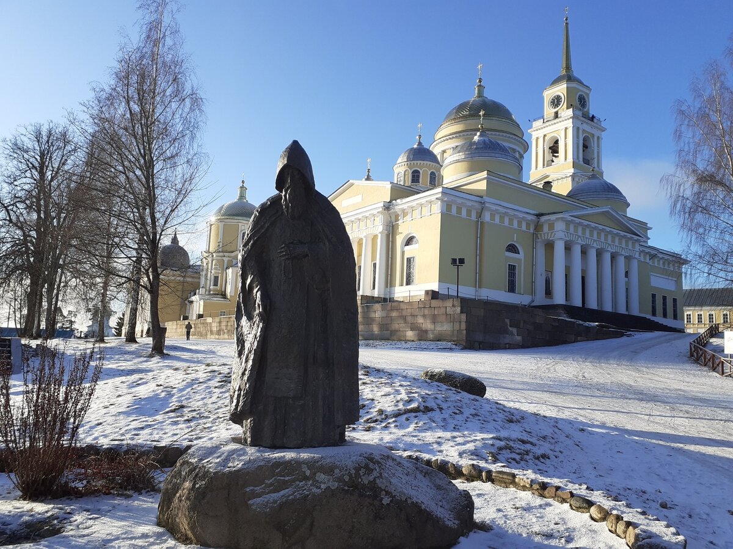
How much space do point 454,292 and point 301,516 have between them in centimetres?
2918

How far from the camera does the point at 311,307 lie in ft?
14.1

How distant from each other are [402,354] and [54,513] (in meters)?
15.2

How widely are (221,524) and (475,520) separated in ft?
6.63

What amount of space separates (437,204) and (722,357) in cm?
1791

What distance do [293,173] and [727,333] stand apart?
1612 cm

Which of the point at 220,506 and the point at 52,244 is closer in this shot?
the point at 220,506

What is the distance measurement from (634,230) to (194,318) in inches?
1646

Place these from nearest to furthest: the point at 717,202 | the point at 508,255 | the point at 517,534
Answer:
the point at 517,534
the point at 717,202
the point at 508,255

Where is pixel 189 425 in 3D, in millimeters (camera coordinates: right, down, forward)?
(-2389, 2043, 7703)

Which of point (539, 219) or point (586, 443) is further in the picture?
point (539, 219)

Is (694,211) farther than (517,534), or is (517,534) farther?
(694,211)

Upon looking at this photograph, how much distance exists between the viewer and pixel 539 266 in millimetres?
35656

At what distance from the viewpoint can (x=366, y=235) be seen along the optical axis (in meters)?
36.8

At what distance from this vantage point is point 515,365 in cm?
1675

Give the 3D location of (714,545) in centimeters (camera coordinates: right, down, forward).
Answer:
(262, 204, 429)

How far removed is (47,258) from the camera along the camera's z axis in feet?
73.3

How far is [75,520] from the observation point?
4.09m

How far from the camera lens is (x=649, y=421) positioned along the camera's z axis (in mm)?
9367

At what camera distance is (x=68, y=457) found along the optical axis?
4.83 m

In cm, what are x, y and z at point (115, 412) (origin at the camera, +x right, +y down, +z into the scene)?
(-376, 207, 854)

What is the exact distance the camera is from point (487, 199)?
3372 cm

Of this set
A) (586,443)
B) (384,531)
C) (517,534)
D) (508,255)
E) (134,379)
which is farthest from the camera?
(508,255)
